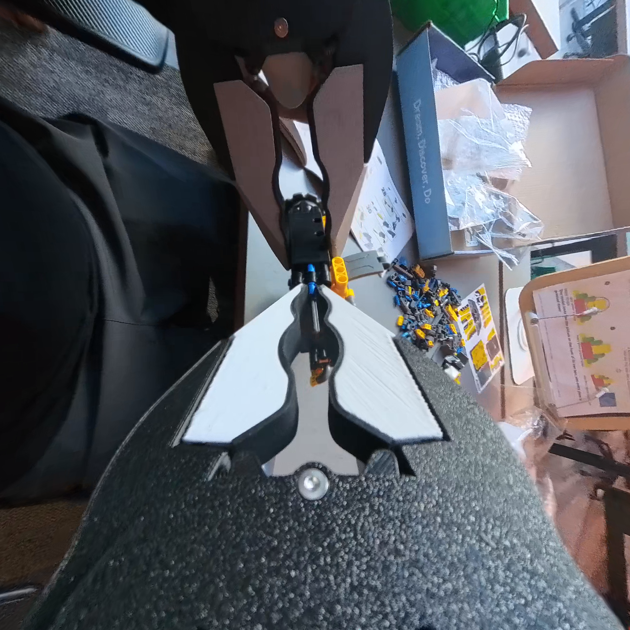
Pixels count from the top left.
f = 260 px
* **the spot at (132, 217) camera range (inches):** 12
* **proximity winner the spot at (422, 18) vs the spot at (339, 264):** spot at (339, 264)
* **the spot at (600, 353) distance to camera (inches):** 19
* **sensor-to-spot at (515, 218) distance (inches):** 18
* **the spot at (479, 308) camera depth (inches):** 22
